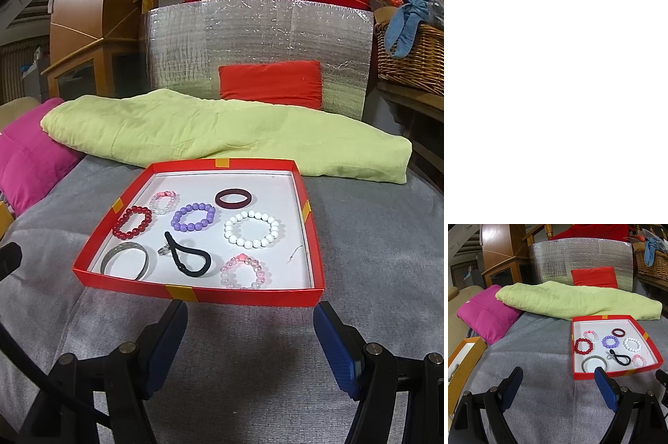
From where the picture was taken, the spot at pixel [355, 186] is about 37.1 centimeters away.
Looking at the green blanket located at [208, 136] and the shallow red box located at [241, 298], the one further back is the green blanket.
From where the picture was taken, the grey-covered bed located at [375, 278] is about 20.8 centimeters away.
The z-distance from the camera to the spot at pixel [418, 129] is 65.2 centimeters.
The camera is separated from the spot at pixel [406, 96] by 47.2 centimeters.
